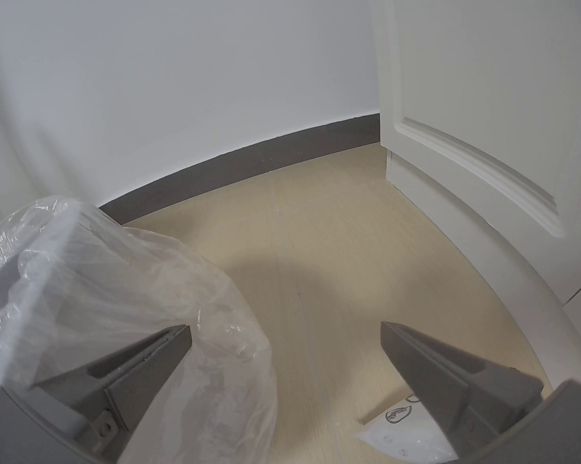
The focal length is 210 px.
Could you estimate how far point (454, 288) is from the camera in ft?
0.779

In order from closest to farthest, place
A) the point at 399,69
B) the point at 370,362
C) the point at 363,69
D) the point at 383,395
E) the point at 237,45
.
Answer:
the point at 383,395 < the point at 370,362 < the point at 399,69 < the point at 237,45 < the point at 363,69

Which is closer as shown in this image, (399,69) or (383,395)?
(383,395)

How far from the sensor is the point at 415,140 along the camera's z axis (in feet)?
0.922

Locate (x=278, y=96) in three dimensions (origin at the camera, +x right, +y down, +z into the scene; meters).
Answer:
(-0.028, -0.350, 0.470)

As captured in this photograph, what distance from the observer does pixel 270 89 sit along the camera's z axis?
17.85 inches

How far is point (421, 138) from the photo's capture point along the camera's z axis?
269 mm

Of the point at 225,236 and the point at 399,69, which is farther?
the point at 225,236

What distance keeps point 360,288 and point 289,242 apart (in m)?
0.151

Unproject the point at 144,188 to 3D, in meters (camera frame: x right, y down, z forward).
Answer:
(-0.447, -0.131, 0.537)

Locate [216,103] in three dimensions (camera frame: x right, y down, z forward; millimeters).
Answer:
(-186, -326, 447)

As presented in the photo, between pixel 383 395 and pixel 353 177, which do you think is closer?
pixel 383 395

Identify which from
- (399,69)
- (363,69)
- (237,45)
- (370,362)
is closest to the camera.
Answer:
(370,362)

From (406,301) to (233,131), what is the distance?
21.31 inches

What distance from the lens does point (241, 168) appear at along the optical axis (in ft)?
1.880

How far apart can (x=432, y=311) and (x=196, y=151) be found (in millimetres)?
624

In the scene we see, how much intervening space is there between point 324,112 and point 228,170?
0.320m

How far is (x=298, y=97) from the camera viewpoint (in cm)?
48.0

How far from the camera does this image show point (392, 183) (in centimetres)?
43.0

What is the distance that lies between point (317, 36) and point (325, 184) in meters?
0.381

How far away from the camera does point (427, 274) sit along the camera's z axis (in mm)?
265

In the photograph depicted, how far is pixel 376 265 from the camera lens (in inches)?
11.78

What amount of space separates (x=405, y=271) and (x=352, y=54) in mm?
544
